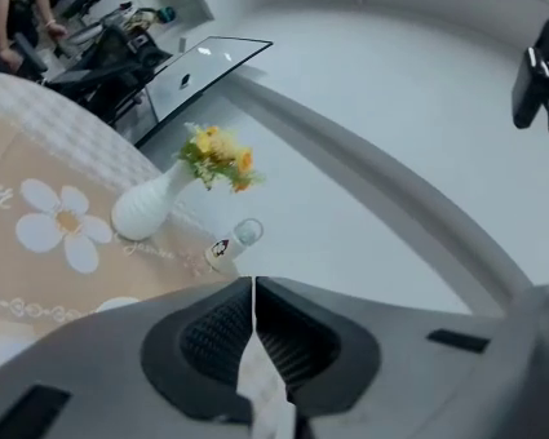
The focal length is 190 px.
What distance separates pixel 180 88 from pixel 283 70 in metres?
0.725

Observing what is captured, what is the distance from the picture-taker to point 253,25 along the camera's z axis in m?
1.576

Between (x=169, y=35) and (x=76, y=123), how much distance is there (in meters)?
3.394

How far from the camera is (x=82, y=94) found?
786 mm

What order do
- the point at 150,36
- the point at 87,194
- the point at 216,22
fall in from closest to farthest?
the point at 87,194, the point at 150,36, the point at 216,22

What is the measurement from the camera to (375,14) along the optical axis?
1.035m

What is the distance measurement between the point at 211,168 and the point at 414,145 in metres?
0.739

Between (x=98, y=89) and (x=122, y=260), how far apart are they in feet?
5.186

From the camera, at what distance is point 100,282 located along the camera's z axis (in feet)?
0.771

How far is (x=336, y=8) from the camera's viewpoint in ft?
4.067

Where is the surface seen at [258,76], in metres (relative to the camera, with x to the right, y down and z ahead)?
(-0.084, -0.943, 1.072)

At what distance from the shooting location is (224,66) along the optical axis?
0.969 metres

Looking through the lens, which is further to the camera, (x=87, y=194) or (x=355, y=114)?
(x=355, y=114)

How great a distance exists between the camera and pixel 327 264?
73.6cm

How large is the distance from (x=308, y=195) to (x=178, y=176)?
0.612 metres

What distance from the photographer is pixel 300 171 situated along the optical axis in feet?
2.976

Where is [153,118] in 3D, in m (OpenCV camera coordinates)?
(-0.778, -0.628, 0.987)

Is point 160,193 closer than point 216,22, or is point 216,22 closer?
point 160,193

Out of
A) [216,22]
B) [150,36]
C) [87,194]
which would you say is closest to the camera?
[87,194]

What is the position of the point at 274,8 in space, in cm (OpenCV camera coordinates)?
(9.8, -280.8, 169.5)

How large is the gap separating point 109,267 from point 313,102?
1.004 meters

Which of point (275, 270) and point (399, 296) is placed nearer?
point (399, 296)

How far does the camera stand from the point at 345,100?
799mm
